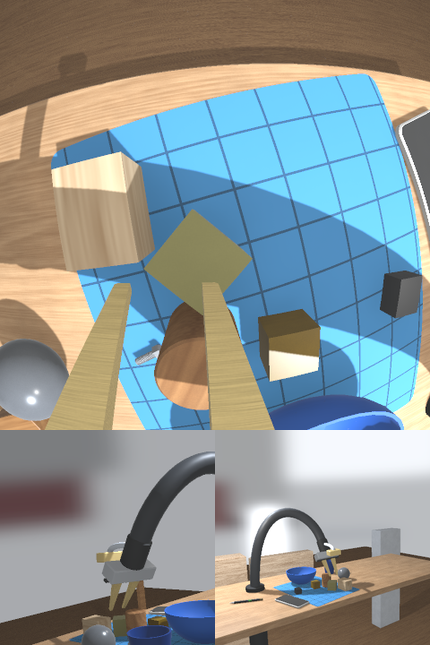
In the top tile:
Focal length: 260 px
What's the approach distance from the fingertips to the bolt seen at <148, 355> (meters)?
0.012 m.
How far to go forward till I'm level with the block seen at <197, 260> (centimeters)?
2.3 cm.
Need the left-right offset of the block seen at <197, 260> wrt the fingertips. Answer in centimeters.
1.4 cm right.
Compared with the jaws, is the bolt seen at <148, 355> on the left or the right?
Left.
